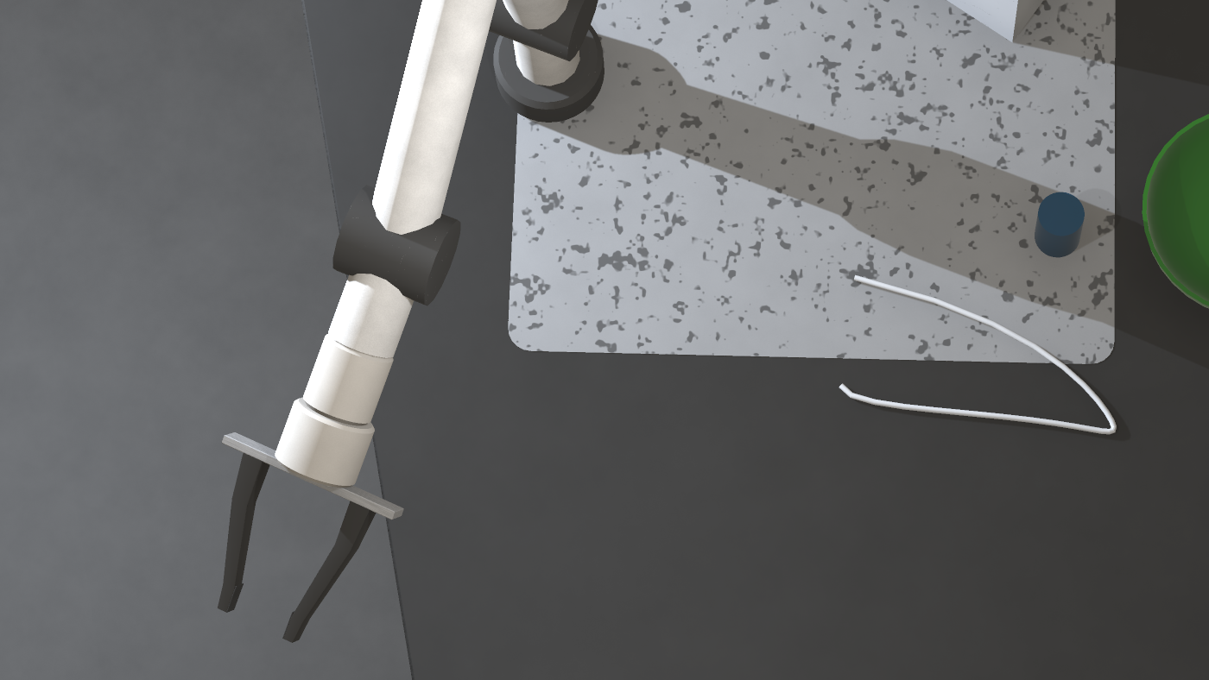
Input: Range to the cylinder at [1059, 224], in metres?
Output: It's roughly 3.18 m from the lens.
Input: I'm trying to tell which is farther from the camera, point [1203, 279] or point [222, 9].
Output: point [222, 9]
Input: Tell me the distance between the camera and point [473, 47]. (Unit: metres)
Output: 2.88 m.
